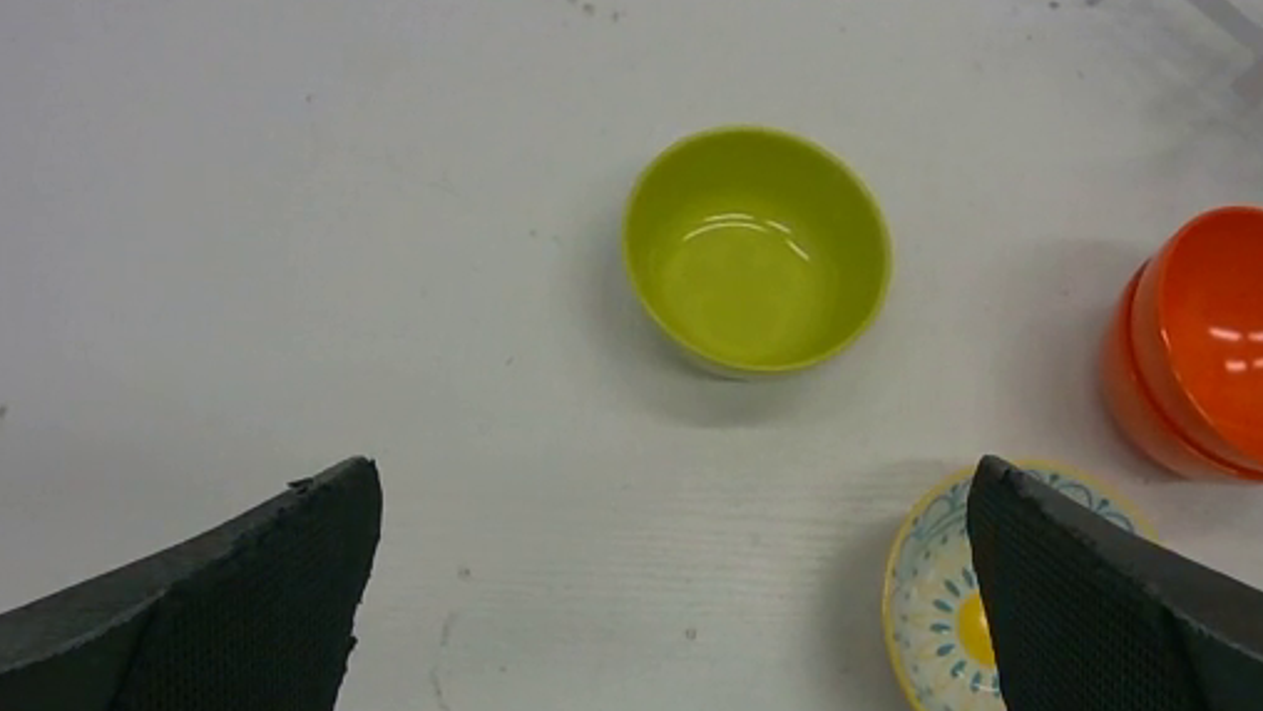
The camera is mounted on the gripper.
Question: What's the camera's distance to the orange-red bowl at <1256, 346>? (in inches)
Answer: 16.9in

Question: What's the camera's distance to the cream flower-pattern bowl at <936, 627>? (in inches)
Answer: 15.7in

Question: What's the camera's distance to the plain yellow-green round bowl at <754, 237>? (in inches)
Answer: 17.4in

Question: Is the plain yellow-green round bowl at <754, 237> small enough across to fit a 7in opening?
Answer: Yes

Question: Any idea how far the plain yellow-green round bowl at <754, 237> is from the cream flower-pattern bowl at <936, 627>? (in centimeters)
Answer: 18.7cm

